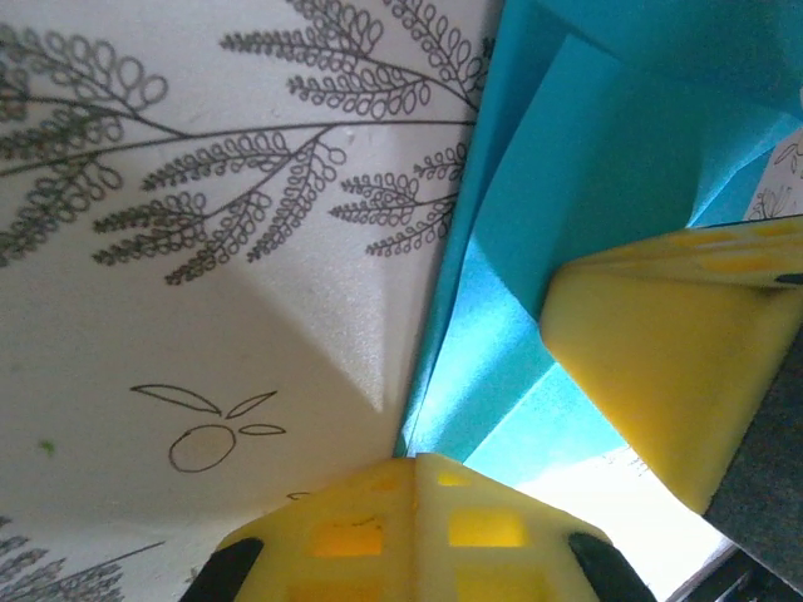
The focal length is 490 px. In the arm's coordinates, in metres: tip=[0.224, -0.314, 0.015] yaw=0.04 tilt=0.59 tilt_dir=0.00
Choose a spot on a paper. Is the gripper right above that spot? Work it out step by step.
Paper: at (590, 163)
Where the gripper would land: (411, 476)
Gap right in the picture ≈ 0.036 m
Gap up in the picture ≈ 0.056 m
Picture right, in the arm's axes = (cos(yaw), sin(yaw)) = (cos(0.04), sin(0.04)) = (0.999, 0.040)
Picture up, in the arm's axes = (-sin(yaw), cos(yaw)) = (-0.040, 0.999)
Move = gap right * picture right + gap up * picture up = 0.036 * (0.999, 0.040) + 0.056 * (-0.040, 0.999) = (0.034, 0.057) m
Target = tip + move = (0.224, -0.314) + (0.034, 0.057) = (0.258, -0.257) m
Length of the move = sqrt(0.034^2 + 0.057^2) = 0.066 m
Lined up (within 0.02 m)? 0.066 >= 0.02, so no
